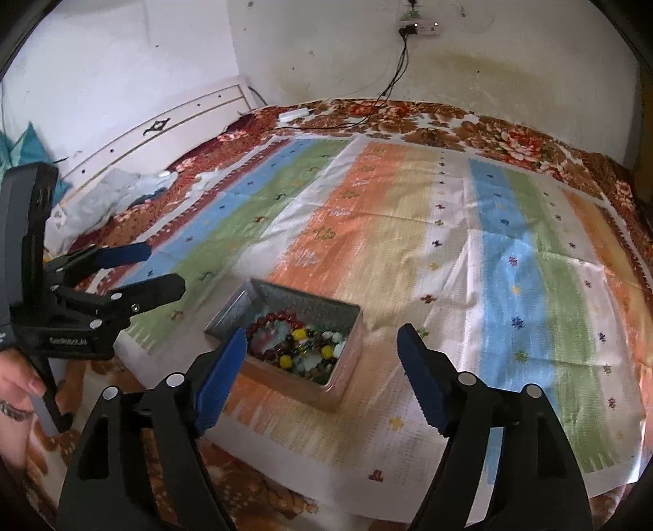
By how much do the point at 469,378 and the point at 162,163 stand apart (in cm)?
116.9

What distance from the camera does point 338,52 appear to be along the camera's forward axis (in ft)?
2.726

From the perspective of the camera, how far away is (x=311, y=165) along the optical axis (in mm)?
649

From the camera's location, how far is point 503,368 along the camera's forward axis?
8.74 inches

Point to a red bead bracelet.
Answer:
[271,320]

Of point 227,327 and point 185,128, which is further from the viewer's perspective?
point 185,128

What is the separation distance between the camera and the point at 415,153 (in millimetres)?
652

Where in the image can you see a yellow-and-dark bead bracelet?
[305, 347]

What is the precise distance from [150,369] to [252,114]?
1.233 metres

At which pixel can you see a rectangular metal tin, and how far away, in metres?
[240,302], 0.277 metres

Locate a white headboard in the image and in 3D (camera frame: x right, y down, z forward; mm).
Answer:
(163,127), at (-709, -614, 803)

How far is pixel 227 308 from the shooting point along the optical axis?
25.8cm

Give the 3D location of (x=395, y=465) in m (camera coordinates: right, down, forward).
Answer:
(0.063, 0.178, 0.168)

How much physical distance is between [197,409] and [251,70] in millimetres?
1560

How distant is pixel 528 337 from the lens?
0.241m

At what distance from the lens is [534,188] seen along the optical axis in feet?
1.638

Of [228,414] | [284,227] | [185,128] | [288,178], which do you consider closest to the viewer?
[228,414]

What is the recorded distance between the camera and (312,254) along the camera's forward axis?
0.400 m

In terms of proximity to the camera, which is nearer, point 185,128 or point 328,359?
point 328,359

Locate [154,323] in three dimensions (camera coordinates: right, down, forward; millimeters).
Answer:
(-264, 86, 316)

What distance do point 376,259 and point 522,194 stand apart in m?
0.473
